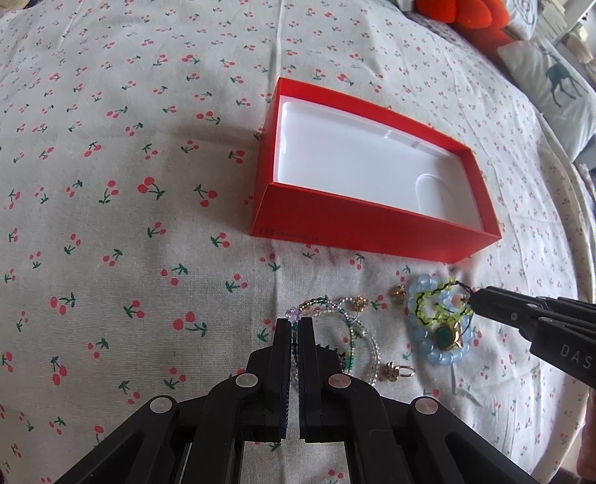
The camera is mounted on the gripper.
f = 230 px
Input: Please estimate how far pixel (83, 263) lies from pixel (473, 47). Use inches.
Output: About 38.0 in.
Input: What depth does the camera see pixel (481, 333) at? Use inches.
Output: About 7.8 in.
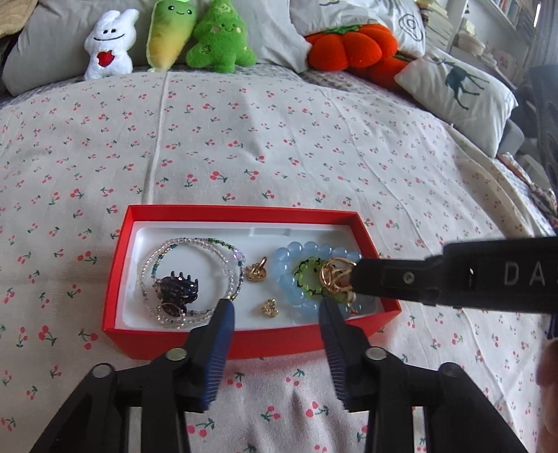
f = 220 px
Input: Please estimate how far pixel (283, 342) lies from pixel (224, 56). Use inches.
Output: About 22.6 in.
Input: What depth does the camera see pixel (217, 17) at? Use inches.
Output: About 16.1 in.
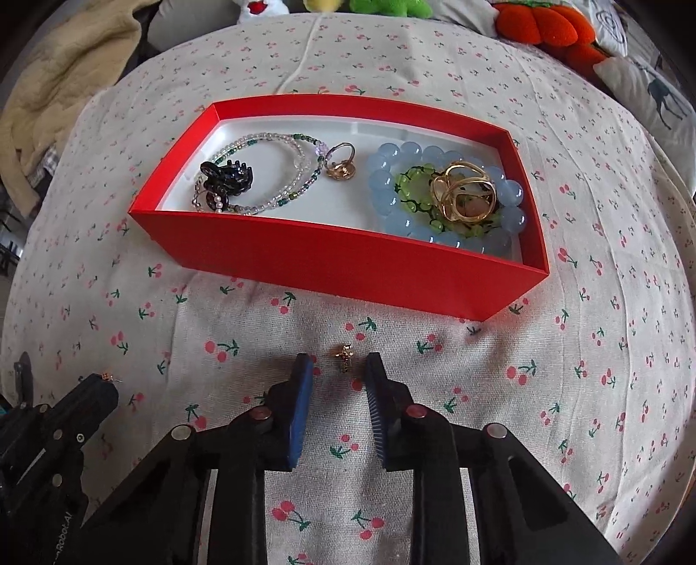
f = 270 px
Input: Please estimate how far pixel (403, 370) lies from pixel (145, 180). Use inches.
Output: About 9.5 in.
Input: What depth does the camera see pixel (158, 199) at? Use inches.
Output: About 4.2 in.
